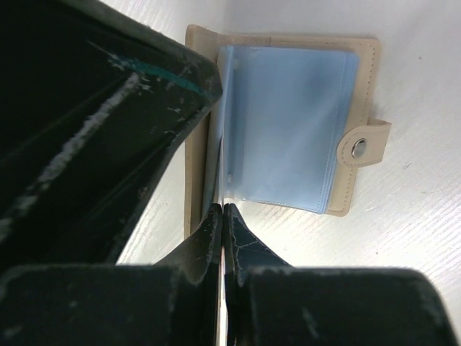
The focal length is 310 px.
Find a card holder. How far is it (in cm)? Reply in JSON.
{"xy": [347, 137], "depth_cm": 16.1}
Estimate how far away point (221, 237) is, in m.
0.102
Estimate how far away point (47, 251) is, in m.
0.063
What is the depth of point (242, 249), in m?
0.089
